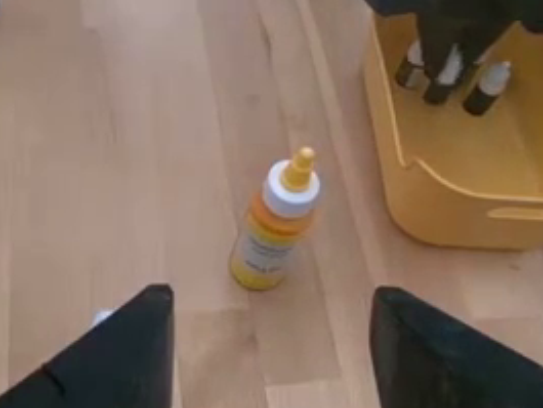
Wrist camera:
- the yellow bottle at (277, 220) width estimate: 3 centimeters
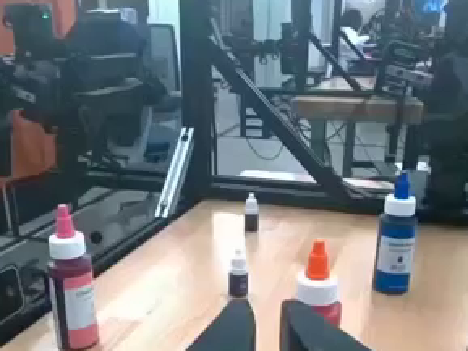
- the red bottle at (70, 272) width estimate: 3 centimeters
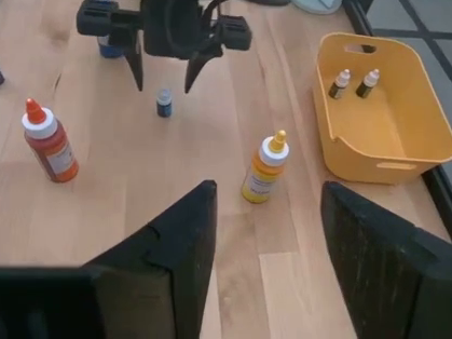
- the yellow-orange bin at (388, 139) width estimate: 15 centimeters
